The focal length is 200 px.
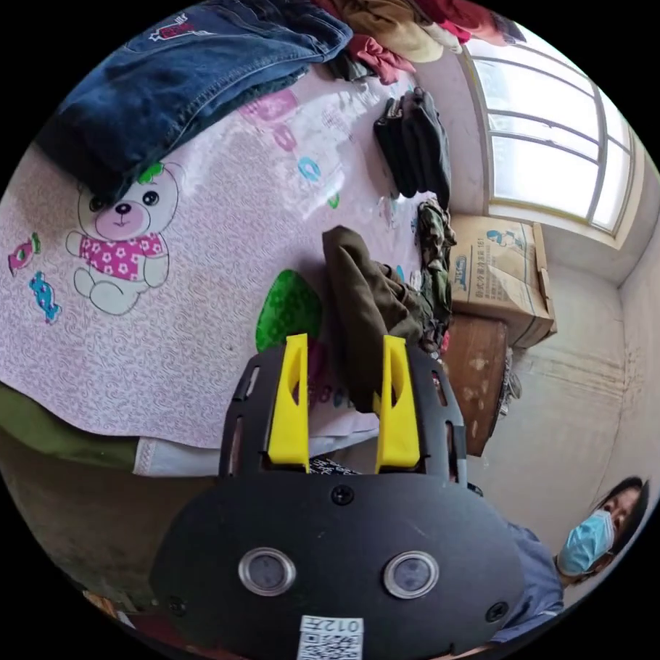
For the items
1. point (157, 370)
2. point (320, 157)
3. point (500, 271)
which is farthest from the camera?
point (500, 271)

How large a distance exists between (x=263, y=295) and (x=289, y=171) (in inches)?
7.38

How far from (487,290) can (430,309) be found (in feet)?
2.70

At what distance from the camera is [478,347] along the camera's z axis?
4.322ft

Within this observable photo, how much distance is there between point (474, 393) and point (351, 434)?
123.1 cm

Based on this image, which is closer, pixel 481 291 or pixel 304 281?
pixel 304 281

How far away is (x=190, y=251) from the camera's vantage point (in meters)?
0.17

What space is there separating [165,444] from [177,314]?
147 millimetres

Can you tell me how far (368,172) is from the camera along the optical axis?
0.42m

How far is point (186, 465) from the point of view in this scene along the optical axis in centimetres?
18.2

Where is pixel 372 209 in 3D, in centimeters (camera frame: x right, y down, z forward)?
(10.3, -29.8, 45.2)

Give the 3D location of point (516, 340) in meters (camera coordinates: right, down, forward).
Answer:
(1.698, 0.070, 1.392)

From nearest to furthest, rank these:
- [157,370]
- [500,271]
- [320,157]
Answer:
[157,370] < [320,157] < [500,271]

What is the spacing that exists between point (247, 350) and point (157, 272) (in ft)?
0.46

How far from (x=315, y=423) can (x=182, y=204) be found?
41.3cm

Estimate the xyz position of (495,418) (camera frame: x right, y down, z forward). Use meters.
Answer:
(1.215, 0.629, 1.103)

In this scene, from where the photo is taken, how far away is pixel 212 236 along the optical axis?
0.605 feet

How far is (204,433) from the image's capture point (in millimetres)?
202

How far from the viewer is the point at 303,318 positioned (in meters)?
0.32

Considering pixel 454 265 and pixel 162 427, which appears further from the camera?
pixel 454 265

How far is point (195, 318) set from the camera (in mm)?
187

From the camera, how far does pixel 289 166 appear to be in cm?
24.0

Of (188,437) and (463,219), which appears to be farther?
(463,219)
